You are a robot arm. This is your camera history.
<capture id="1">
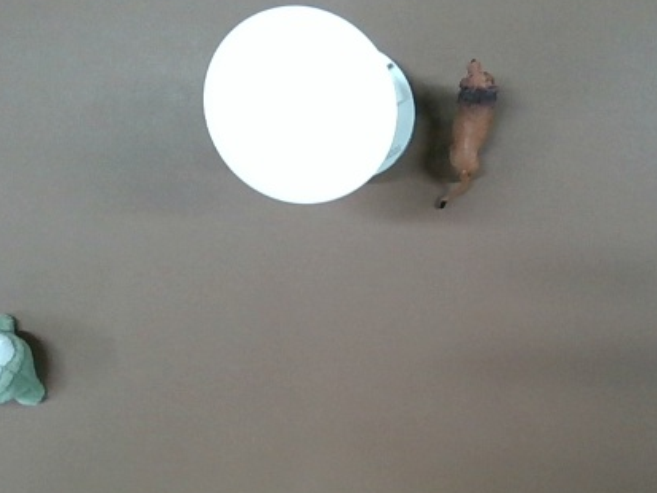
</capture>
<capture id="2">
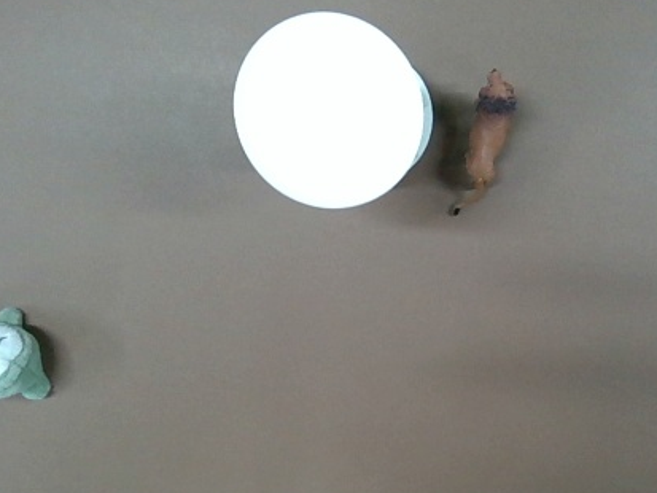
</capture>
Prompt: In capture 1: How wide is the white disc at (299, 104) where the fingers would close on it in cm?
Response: 11.7

